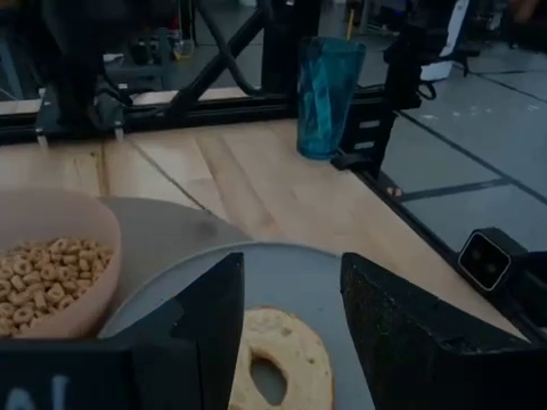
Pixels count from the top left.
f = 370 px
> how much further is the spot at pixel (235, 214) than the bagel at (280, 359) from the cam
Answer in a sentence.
From the camera, the spot at pixel (235, 214) is more distant than the bagel at (280, 359) by 172 mm.
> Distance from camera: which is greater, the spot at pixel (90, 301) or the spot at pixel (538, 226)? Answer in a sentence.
Between the spot at pixel (90, 301) and the spot at pixel (538, 226), the one lying at greater depth is the spot at pixel (538, 226).
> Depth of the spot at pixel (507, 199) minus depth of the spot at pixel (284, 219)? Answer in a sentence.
With the spot at pixel (284, 219) set to zero depth, the spot at pixel (507, 199) sits at 1753 mm.
